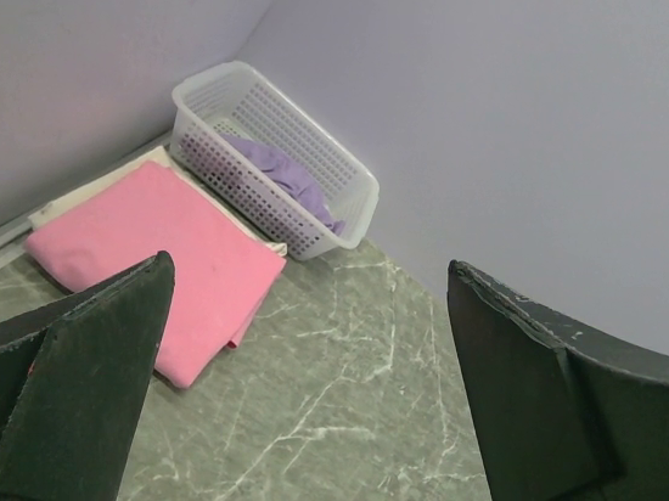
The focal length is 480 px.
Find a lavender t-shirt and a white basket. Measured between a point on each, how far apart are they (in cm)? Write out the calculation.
Lavender t-shirt: pixel (287, 173), depth ~ 77.8 cm
White basket: pixel (239, 187), depth ~ 69.9 cm
Difference across the image ~ 7.0 cm
Depth difference = 77.8 - 69.9 = 7.9 cm
Distance = sqrt(difference across the image**2 + depth difference**2) = sqrt(7.0**2 + 7.9**2) = 10.6 cm
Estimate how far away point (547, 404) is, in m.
0.081
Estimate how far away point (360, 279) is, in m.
0.849
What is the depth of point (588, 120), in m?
0.764
